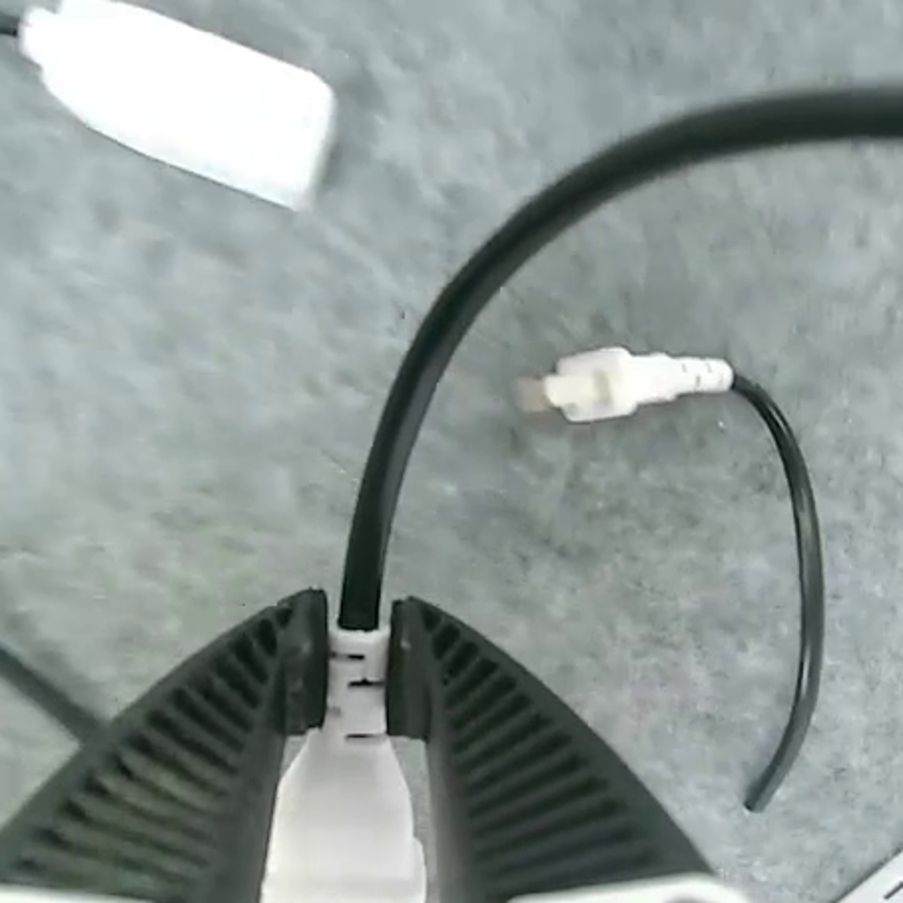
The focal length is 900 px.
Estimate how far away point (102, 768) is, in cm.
9.0
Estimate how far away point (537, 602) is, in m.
0.220
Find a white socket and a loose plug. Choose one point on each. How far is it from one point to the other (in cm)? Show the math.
White socket: pixel (190, 94), depth ≈ 16.6 cm
Loose plug: pixel (622, 381), depth ≈ 20.7 cm
Offset in the image plane ≈ 10.1 cm
Depth offset = 20.7 - 16.6 = 4.1 cm
Total distance = √(offset in the image plane² + depth offset²) = √(10.1² + 4.1²) = 10.9 cm
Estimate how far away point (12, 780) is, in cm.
20.0
